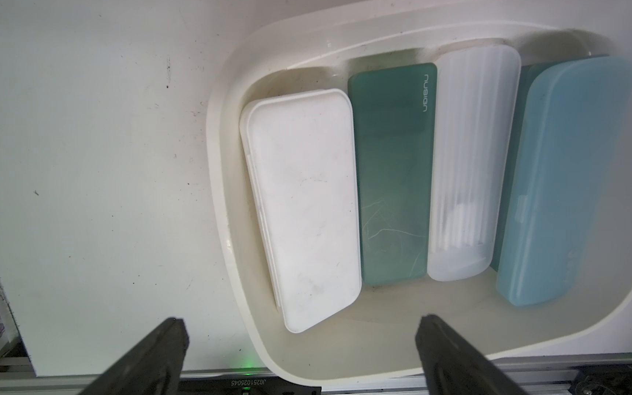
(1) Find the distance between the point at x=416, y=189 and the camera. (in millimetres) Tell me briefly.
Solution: The depth of the point at x=416, y=189 is 234 mm.
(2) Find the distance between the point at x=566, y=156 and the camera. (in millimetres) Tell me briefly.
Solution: The depth of the point at x=566, y=156 is 218 mm.
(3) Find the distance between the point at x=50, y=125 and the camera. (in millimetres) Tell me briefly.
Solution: The depth of the point at x=50, y=125 is 198 mm.
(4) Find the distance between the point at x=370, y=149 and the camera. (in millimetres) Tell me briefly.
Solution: The depth of the point at x=370, y=149 is 216 mm.
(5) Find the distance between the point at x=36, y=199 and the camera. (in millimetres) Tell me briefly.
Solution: The depth of the point at x=36, y=199 is 217 mm.
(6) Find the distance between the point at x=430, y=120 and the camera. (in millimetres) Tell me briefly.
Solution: The depth of the point at x=430, y=120 is 213 mm.
